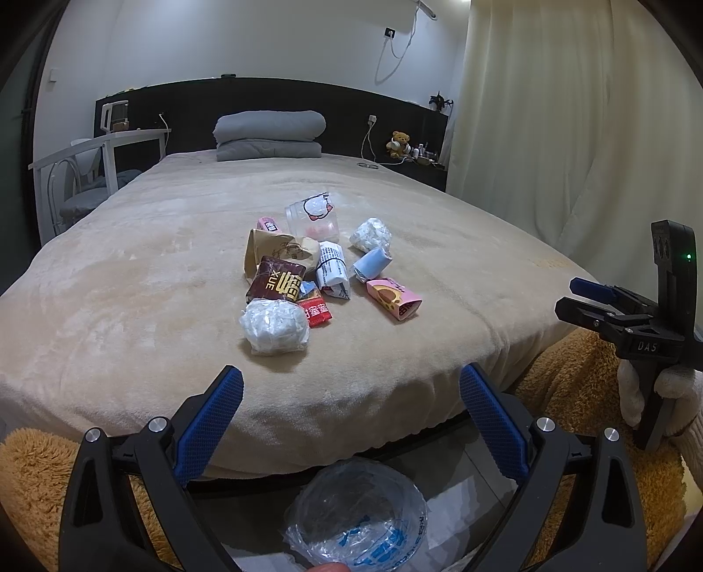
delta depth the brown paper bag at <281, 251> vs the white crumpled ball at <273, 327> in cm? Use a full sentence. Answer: The difference in camera distance, the brown paper bag at <281, 251> minus the white crumpled ball at <273, 327>, is 9.9 cm.
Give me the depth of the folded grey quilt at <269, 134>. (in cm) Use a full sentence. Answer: The camera sees the folded grey quilt at <269, 134> at a depth of 135.1 cm.
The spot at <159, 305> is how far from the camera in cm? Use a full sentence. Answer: The scene depth at the spot at <159, 305> is 25.5 cm.
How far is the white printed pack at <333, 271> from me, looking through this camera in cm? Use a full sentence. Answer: The camera sees the white printed pack at <333, 271> at a depth of 32.3 cm.
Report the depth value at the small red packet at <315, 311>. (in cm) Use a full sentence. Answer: The small red packet at <315, 311> is at a depth of 28.8 cm.
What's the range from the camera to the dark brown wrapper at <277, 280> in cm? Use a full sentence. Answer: The distance from the camera to the dark brown wrapper at <277, 280> comes out to 27.3 cm.
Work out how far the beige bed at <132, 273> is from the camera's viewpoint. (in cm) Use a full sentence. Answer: The beige bed at <132, 273> appears at a camera distance of 28.4 cm.
